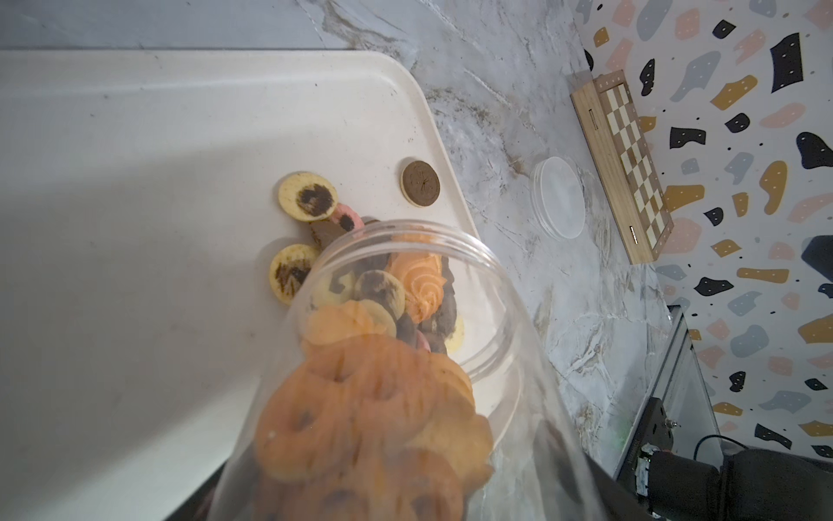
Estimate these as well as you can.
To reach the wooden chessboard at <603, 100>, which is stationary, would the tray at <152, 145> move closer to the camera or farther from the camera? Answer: farther
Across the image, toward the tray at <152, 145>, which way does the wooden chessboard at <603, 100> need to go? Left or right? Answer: left
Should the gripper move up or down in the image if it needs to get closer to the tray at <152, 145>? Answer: up
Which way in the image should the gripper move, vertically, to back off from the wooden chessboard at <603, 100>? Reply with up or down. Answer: down
